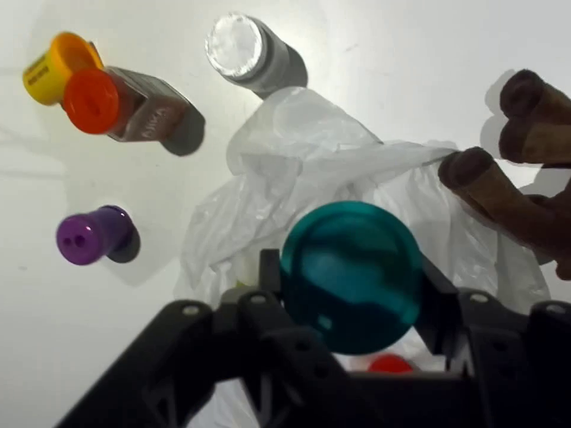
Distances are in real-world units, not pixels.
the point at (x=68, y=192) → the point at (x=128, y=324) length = 15 cm
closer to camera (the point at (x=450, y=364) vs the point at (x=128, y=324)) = the point at (x=450, y=364)
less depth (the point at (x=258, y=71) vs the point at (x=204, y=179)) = the point at (x=258, y=71)
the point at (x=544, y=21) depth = 32 cm
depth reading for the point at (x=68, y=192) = 43 cm
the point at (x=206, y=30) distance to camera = 37 cm
